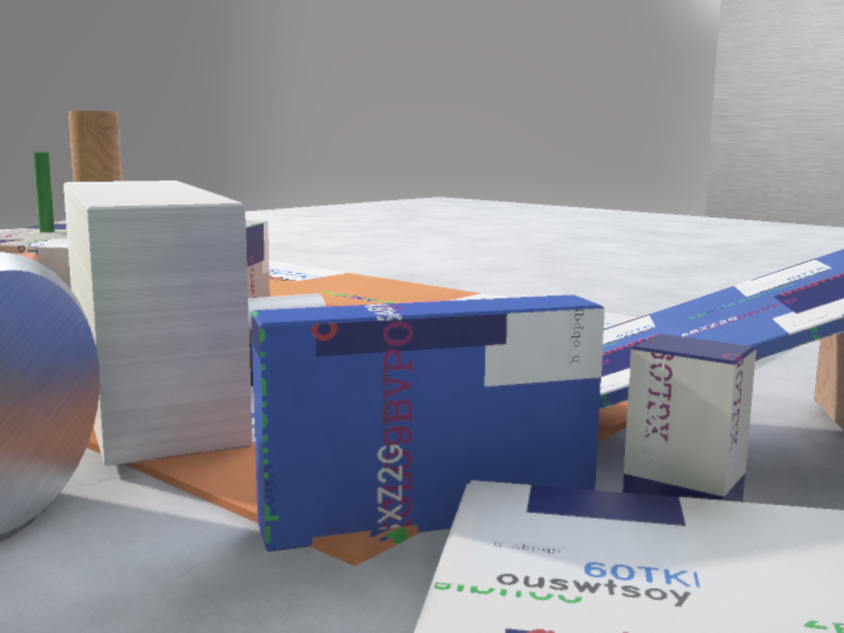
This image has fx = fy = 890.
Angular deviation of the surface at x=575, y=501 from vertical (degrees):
90
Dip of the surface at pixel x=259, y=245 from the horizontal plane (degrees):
90
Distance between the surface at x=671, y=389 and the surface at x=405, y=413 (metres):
0.067
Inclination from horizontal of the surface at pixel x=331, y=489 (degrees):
90
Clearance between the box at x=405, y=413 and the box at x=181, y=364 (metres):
0.051
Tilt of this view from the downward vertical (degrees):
78
